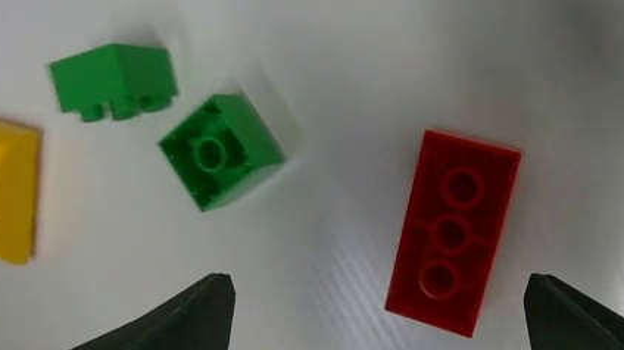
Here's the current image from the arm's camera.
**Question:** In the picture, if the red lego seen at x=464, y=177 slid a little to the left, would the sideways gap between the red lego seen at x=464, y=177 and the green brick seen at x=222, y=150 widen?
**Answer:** no

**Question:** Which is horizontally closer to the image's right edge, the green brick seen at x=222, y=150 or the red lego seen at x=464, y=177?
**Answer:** the red lego

